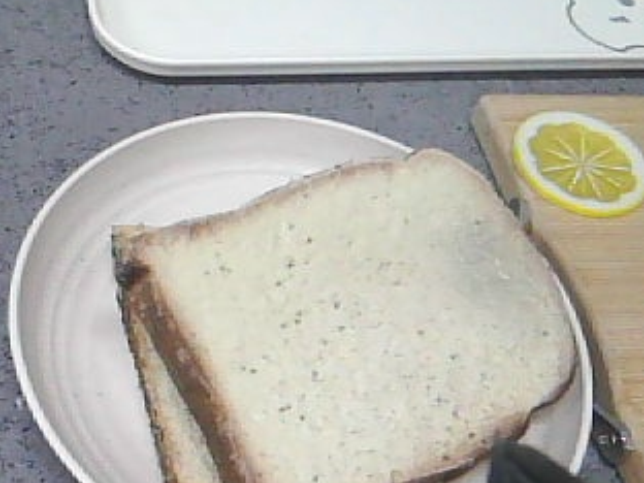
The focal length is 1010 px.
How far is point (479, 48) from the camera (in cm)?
50.5
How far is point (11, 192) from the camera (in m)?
0.391
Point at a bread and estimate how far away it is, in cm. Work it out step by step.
Position in the image: (362, 325)
Opposite edges: (279, 191), (442, 480)
Span in the image = sqrt((442 - 279)^2 + (480 - 191)^2) = 332 px
Physical span ≈ 10.7 cm
Depth = focal length * physical span / span in the image = 1010 * 10.7 / 332 = 32.6 cm
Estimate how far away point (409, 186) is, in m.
0.358
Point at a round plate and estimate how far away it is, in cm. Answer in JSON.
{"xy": [186, 168], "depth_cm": 39.6}
